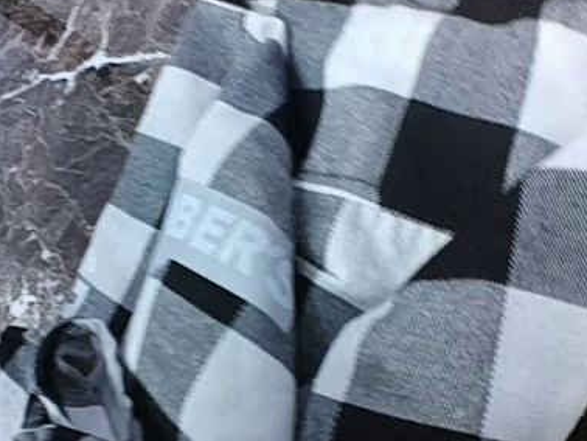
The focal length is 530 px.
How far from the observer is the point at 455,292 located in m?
0.134

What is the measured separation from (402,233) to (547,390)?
6.8cm

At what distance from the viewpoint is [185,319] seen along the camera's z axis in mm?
162

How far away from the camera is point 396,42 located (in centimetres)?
18.3

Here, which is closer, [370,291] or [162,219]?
[370,291]

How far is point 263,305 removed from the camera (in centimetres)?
15.5

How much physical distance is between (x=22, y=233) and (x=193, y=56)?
15.6cm

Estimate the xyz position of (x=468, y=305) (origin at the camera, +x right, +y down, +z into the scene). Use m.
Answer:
(0.045, 0.021, 0.130)

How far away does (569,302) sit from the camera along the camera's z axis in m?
0.124

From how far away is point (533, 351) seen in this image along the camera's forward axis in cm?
12.0

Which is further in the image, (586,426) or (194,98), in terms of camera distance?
(194,98)

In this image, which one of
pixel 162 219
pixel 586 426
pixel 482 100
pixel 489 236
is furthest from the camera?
pixel 162 219

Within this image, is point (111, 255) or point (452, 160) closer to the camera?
point (452, 160)

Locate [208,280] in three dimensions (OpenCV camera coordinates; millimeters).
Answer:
(-26, 19, 164)

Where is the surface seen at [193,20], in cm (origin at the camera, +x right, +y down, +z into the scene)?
(-4.5, -9.4, 23.4)

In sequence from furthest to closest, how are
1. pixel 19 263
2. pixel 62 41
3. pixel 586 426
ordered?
pixel 62 41, pixel 19 263, pixel 586 426

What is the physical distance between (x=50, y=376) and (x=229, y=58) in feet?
0.494

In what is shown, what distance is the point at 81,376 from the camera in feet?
0.576

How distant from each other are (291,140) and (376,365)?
92 millimetres

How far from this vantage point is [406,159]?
171mm

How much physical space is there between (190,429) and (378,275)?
0.075 m

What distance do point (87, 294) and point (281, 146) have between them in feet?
0.346

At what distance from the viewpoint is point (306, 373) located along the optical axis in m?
0.156
